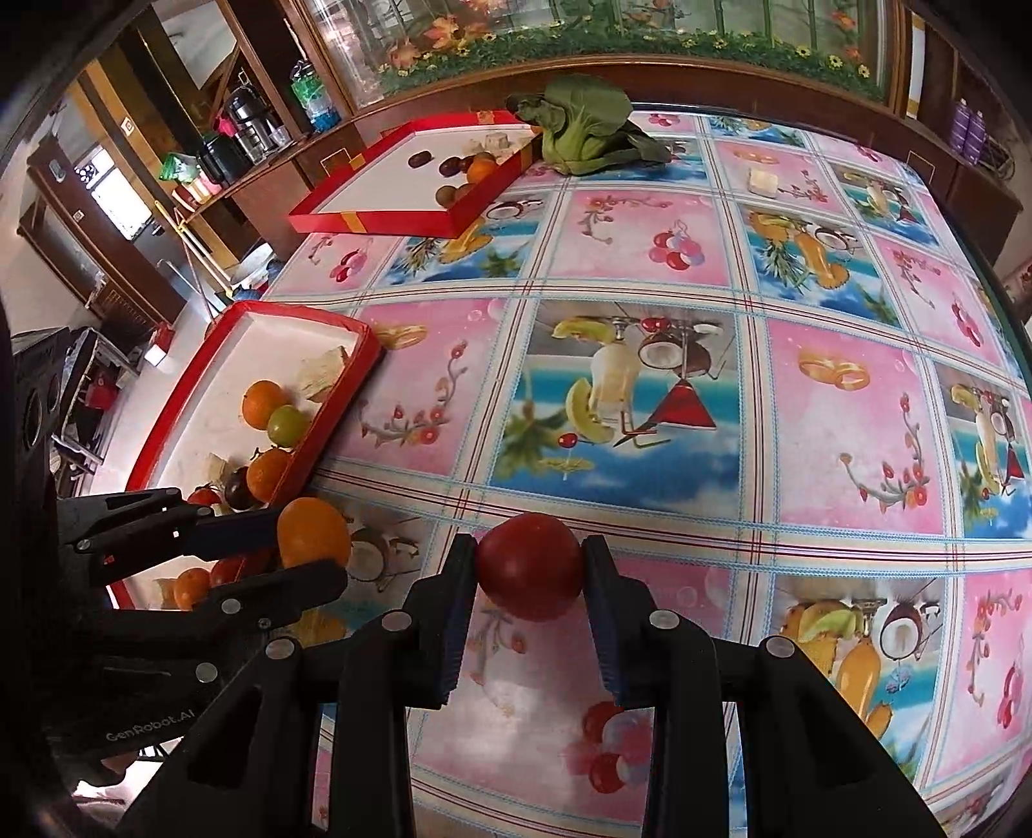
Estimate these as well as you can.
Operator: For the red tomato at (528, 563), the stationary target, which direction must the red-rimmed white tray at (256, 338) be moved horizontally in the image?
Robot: right
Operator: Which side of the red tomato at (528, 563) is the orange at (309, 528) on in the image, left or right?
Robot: left
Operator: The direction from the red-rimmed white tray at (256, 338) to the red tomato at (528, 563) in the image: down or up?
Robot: down
